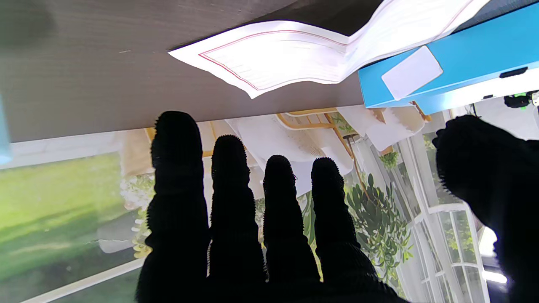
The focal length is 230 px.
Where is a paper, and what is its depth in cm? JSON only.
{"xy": [268, 55], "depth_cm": 20.5}
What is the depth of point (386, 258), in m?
0.648
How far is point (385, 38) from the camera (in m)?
0.229
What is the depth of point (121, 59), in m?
0.161
